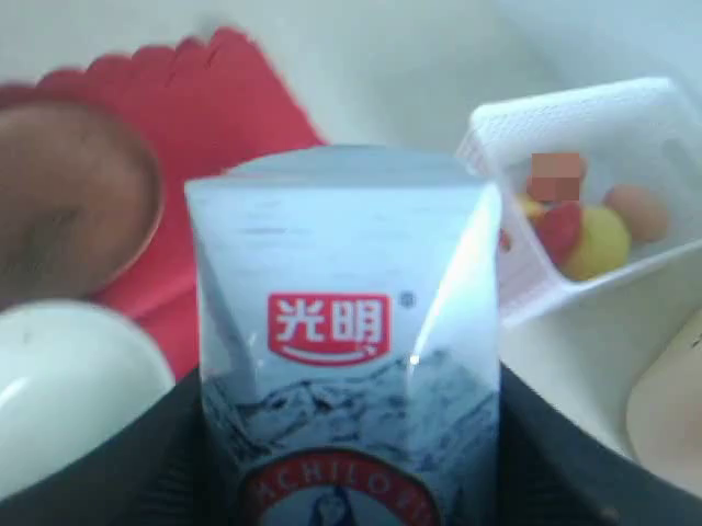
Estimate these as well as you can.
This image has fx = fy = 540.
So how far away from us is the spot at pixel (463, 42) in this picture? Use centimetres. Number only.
57.4
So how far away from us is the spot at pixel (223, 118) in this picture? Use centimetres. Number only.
44.5
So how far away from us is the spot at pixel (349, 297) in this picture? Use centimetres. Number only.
7.8
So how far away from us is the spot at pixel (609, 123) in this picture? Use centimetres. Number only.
50.0
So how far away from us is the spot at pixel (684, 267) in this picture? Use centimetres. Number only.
49.6
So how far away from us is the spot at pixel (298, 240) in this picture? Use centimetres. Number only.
7.9
